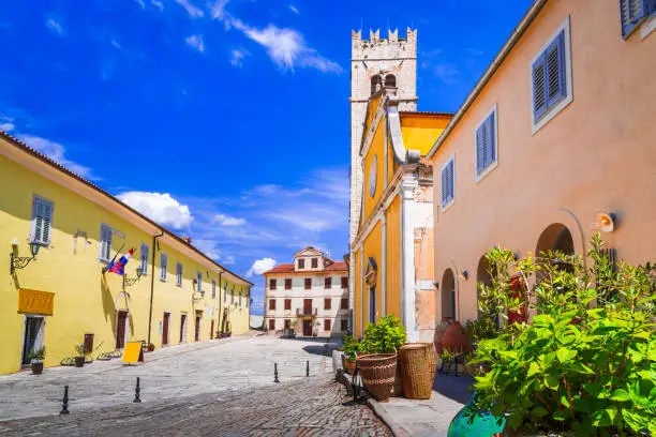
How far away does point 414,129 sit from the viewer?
20094 millimetres

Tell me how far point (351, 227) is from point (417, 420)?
3694 cm

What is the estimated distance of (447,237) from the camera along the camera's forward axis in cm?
1418

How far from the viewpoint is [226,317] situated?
160ft

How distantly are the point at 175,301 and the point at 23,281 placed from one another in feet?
55.4

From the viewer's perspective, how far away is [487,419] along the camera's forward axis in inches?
150

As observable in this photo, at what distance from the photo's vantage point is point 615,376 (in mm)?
2500

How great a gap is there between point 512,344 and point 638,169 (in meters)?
3.88

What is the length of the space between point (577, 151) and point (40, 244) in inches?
648

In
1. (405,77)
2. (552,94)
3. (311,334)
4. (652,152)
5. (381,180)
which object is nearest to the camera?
(652,152)

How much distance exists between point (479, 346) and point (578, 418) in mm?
634

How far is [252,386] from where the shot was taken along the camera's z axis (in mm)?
14500

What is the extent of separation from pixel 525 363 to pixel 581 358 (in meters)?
0.25

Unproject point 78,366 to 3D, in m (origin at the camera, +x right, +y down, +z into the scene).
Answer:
(-8.58, 5.11, 19.50)

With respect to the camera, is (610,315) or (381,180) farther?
(381,180)

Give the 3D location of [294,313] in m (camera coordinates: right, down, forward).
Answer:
(-4.00, 11.23, 67.06)

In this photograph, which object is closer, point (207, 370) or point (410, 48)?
point (207, 370)

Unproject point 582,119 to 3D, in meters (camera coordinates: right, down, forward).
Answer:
(3.21, -1.25, 7.14)

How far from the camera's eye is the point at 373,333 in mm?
10664

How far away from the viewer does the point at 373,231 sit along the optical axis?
78.8 feet

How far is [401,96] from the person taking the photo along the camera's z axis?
5050cm

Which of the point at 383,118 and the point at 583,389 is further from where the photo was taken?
the point at 383,118

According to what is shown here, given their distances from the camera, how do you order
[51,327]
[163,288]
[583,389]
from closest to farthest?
[583,389] < [51,327] < [163,288]
